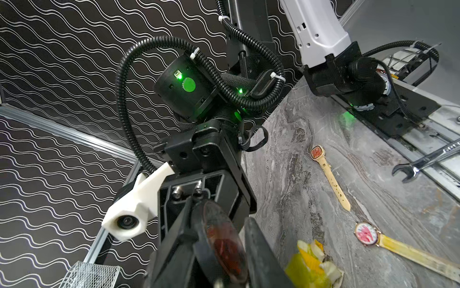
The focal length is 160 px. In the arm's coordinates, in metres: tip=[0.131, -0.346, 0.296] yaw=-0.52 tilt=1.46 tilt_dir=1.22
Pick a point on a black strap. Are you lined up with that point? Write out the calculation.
Black strap: pixel (245, 146)
Going straight down, the gripper lands at: (226, 227)
Offset right in the image ≈ 0.001 m
Offset up in the image ≈ 0.078 m
Image right, in the arm's axes = (cos(yaw), sin(yaw)) = (cos(-0.52), sin(-0.52)) = (0.868, -0.497)
Image up, in the arm's axes = (-sin(yaw), cos(yaw)) = (0.497, 0.868)
Move = offset right · image right + offset up · image up = 0.001 · (0.868, -0.497) + 0.078 · (0.497, 0.868) = (0.040, 0.067) m
Goal = tip + move = (0.131, -0.346) + (0.040, 0.067) = (0.171, -0.279) m
Length of the move = √(0.040² + 0.067²) = 0.078 m
Lined up (within 0.02 m)? 0.078 ≥ 0.02, so no
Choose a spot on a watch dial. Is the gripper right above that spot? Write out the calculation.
Watch dial: pixel (366, 234)
Going straight down, the gripper lands at: (226, 227)
Offset right in the image ≈ -0.034 m, ignoring height (the point only appears right of the landing spot because of the viewpoint)
Offset up in the image ≈ 0.065 m, ignoring height (the point only appears below the landing spot because of the viewpoint)
Image right, in the arm's axes = (cos(yaw), sin(yaw)) = (cos(-0.52), sin(-0.52)) = (0.868, -0.497)
Image up, in the arm's axes = (-sin(yaw), cos(yaw)) = (0.497, 0.868)
Move = offset right · image right + offset up · image up = -0.034 · (0.868, -0.497) + 0.065 · (0.497, 0.868) = (0.003, 0.073) m
Goal = tip + move = (0.131, -0.346) + (0.003, 0.073) = (0.134, -0.273) m
Length of the move = √(0.003² + 0.073²) = 0.073 m
Lined up (within 0.02 m)? 0.073 ≥ 0.02, so no
